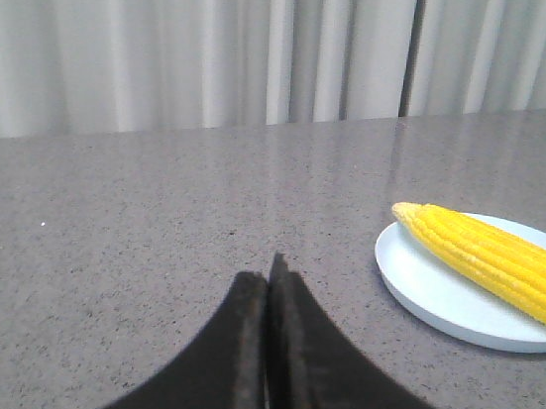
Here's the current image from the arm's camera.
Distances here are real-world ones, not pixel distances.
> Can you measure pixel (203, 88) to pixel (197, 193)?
It comes to 27.6 cm.
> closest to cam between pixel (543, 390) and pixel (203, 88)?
Pixel (543, 390) is the nearer one.
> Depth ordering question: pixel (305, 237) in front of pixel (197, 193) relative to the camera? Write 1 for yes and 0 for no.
1
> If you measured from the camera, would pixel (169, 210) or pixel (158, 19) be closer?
Pixel (169, 210).
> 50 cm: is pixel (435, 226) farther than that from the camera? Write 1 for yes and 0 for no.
0
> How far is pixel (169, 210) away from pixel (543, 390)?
Roughly 37.1 cm.
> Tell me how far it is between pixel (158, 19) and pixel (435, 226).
About 50.9 cm apart.
